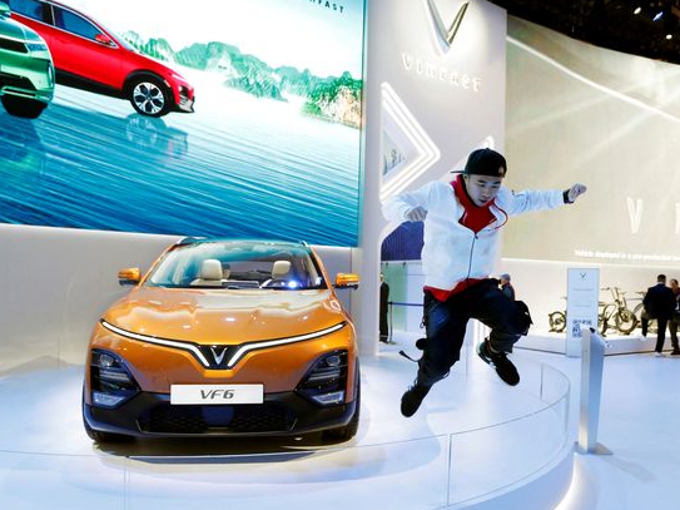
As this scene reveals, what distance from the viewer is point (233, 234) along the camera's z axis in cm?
595

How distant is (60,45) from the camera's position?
5133mm

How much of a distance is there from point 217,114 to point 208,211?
3.46ft

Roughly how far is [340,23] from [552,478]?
19.2ft

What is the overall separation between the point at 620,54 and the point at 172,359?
10817 mm

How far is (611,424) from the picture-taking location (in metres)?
3.94

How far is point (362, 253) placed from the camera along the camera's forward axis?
677 centimetres

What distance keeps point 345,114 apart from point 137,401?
5091mm

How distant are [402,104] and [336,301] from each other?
4729 millimetres

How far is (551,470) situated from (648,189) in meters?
9.69

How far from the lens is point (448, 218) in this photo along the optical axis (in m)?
2.46

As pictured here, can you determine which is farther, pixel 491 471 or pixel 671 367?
pixel 671 367

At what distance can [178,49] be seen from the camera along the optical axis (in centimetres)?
567

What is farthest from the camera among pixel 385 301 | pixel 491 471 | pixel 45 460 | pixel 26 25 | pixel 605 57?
pixel 605 57

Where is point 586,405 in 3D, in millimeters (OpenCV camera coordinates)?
(1545, 939, 3184)

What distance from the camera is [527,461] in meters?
2.38

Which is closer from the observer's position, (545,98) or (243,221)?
(243,221)

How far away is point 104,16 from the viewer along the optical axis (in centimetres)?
531

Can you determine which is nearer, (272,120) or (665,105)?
(272,120)

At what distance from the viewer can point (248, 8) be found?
607cm

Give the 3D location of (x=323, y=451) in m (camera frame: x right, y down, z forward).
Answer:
(-0.06, 0.79, 2.11)

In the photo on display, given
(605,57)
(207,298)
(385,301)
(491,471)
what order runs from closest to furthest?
1. (491,471)
2. (207,298)
3. (385,301)
4. (605,57)

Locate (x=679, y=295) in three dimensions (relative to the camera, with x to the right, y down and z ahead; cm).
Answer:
(524, 62, 785)
